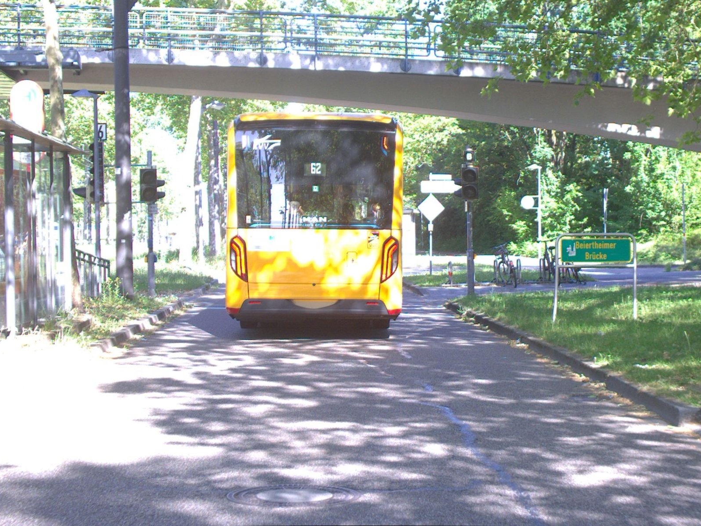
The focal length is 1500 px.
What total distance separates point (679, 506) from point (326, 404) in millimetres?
5297

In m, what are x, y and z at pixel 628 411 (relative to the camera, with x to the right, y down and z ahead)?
(2.38, 1.27, 12.84)

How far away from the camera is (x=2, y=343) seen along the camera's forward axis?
15917 millimetres

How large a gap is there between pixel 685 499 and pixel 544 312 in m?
15.6

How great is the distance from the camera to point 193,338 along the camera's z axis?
846 inches

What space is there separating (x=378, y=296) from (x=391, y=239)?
2.64ft

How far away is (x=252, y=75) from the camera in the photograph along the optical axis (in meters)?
35.7

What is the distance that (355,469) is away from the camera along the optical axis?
31.7 feet

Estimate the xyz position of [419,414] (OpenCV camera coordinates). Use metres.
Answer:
(0.58, 1.26, 12.67)

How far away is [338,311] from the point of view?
2088 cm

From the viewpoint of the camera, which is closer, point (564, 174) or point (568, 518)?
point (568, 518)

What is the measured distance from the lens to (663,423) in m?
12.1

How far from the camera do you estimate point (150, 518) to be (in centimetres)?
799

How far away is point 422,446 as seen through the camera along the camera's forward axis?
10838 mm

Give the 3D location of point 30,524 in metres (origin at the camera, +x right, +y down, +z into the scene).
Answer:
(-1.67, 1.36, 7.86)

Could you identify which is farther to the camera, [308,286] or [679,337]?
[308,286]

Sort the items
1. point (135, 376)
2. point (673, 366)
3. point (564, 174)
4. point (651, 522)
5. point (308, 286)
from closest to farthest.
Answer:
point (651, 522) → point (673, 366) → point (135, 376) → point (308, 286) → point (564, 174)

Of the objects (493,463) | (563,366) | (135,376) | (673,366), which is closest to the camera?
(493,463)

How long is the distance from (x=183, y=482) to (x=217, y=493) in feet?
1.54

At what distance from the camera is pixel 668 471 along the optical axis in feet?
31.5

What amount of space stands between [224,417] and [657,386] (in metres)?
3.90

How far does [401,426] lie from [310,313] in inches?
368

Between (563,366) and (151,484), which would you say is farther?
(563,366)
